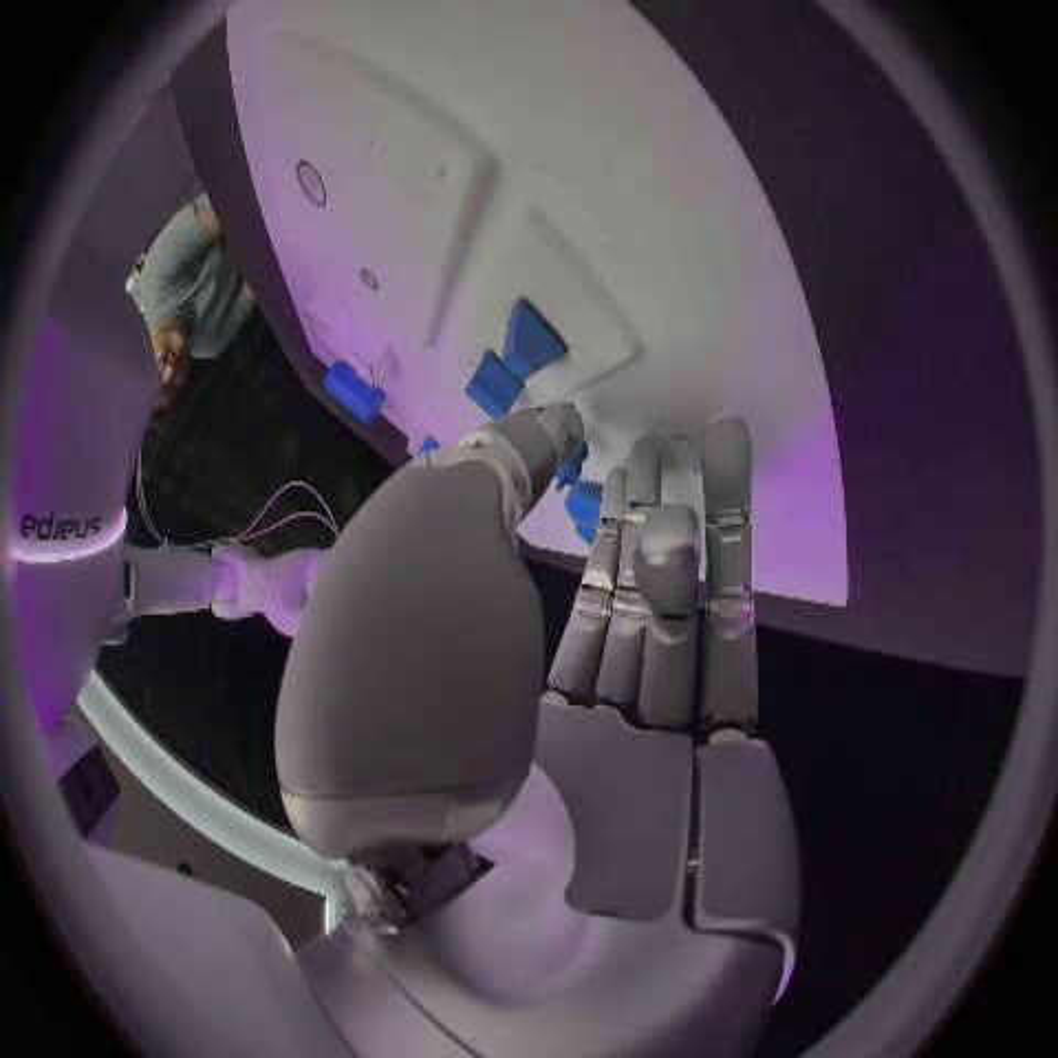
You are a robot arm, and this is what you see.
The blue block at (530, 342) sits 9.5 centimetres from the camera.
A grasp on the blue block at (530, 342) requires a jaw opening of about 1.9 centimetres.
